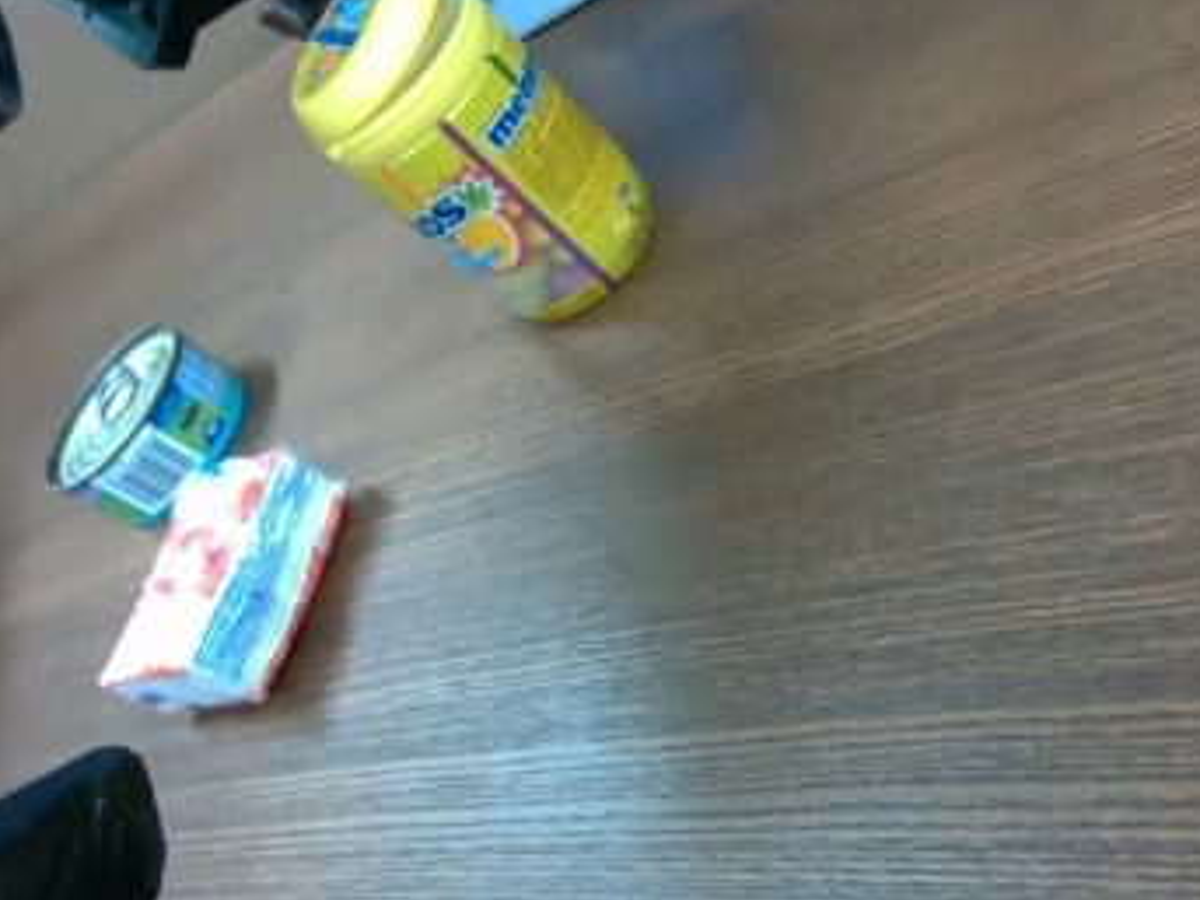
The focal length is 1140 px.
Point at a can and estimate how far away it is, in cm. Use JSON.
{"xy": [152, 421], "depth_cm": 40.0}
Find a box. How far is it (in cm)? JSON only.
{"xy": [253, 527], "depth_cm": 31.8}
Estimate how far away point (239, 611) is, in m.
0.308
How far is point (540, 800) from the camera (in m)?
0.239
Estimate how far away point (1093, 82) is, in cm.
25.6
